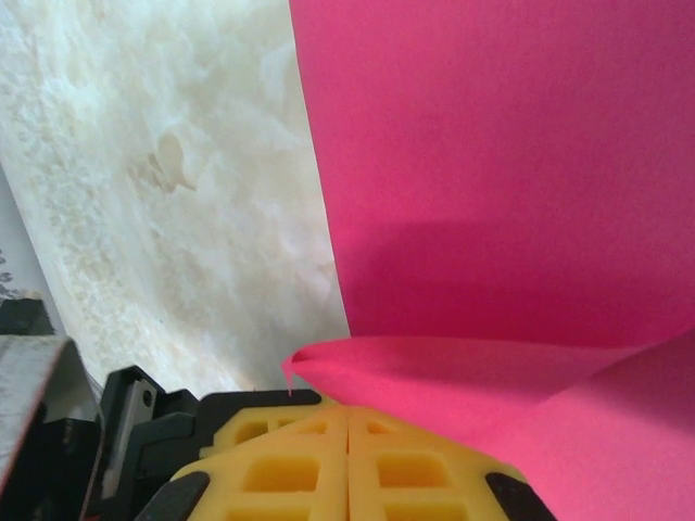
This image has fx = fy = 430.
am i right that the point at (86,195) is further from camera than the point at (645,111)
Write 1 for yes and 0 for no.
1

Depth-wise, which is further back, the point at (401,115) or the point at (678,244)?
point at (401,115)

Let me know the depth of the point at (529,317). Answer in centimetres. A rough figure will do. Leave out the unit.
9

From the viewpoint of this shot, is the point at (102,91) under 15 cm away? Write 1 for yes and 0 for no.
0

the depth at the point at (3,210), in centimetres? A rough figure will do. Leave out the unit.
55

